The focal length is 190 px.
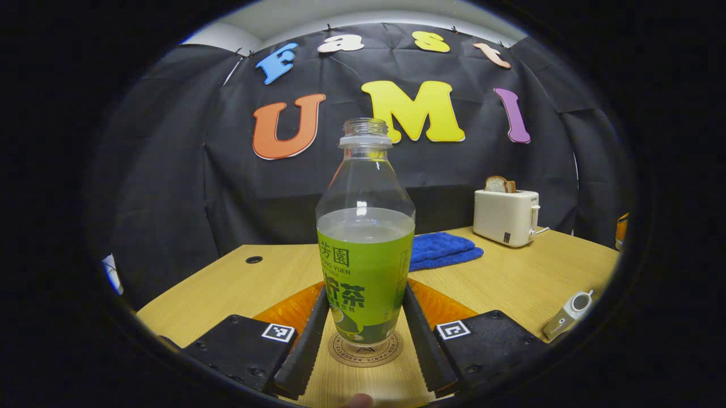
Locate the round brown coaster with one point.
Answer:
(366, 354)

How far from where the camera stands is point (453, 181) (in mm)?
544

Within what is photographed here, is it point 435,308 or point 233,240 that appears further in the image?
point 233,240

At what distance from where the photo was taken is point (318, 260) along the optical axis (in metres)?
0.42

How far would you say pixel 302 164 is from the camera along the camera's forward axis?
0.55 m

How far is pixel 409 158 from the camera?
21.08 inches

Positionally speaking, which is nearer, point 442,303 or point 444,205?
point 442,303

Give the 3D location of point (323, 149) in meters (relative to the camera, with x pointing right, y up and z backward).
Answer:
(-0.129, 0.215, -0.544)

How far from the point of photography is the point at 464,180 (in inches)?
21.49

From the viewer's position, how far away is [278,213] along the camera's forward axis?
558 mm

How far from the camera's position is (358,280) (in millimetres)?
93

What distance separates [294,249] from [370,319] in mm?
452

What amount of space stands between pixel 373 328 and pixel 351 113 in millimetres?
635

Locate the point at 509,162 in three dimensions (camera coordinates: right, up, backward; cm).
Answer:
(60.8, 21.5, -55.5)

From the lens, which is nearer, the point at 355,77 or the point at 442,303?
the point at 442,303

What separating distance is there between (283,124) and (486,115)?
803mm

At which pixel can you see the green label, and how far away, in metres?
(366,266), 0.090 metres

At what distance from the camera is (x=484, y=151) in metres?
0.54

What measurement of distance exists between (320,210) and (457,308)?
0.356 ft
